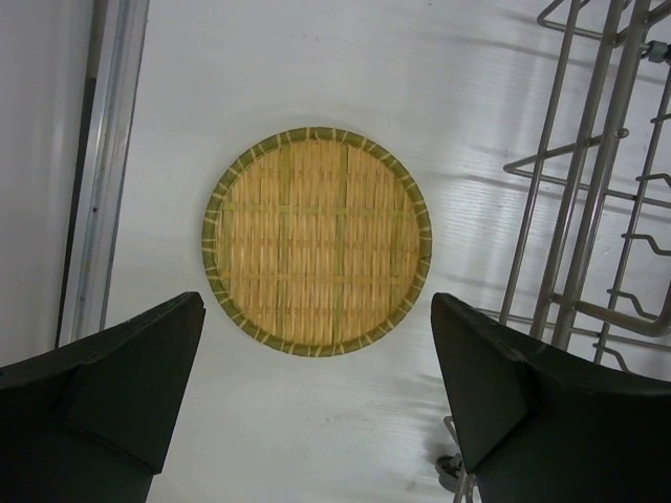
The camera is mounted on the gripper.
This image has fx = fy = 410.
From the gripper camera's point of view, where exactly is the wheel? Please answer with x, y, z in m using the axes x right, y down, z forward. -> 0.093, 0.177, 0.334
